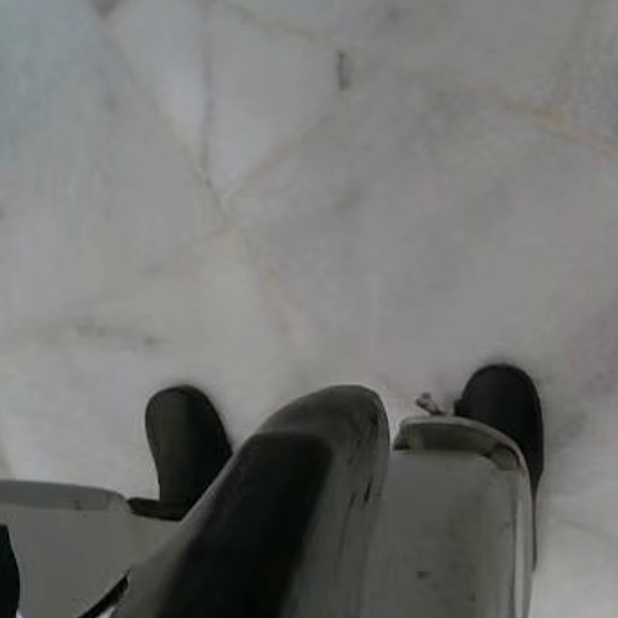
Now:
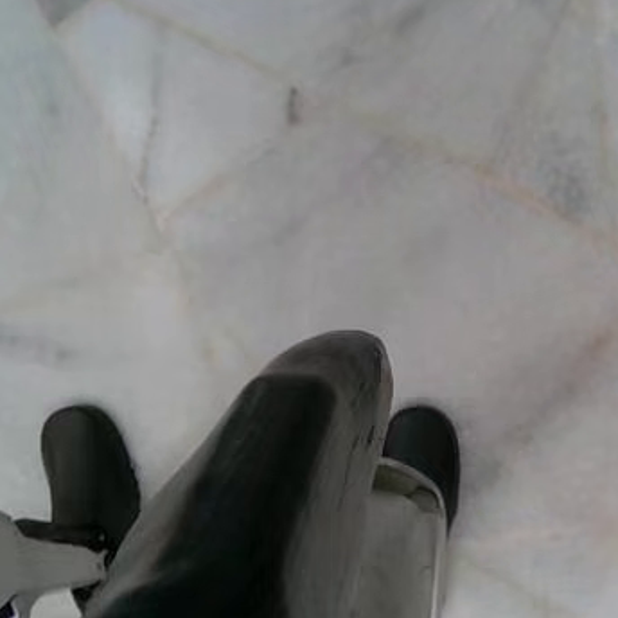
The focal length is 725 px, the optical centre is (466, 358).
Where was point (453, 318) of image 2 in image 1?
[524, 273]
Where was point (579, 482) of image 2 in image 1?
out of view
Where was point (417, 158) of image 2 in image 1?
[473, 110]
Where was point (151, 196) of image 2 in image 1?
[214, 178]
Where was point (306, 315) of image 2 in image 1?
[375, 282]
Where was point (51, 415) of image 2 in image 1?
[152, 398]
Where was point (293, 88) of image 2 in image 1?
[341, 52]
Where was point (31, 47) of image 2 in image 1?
[85, 41]
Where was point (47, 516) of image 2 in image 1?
[156, 494]
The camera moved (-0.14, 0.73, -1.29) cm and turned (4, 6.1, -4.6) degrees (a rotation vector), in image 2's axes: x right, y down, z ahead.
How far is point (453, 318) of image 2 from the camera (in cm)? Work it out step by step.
Match in image 1: (524, 273)
Lens distortion: small
Corrected for the turn = (524, 273) rotated by (-4, -6.1, 4.6) degrees = (451, 326)
Shift in y = 326 - 318 = 8 px, too small to triangulate
Depth ≈ 63.3 cm
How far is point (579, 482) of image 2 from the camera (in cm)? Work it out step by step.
Match in image 1: out of view, so can't triangulate
Depth ≈ 63.2 cm
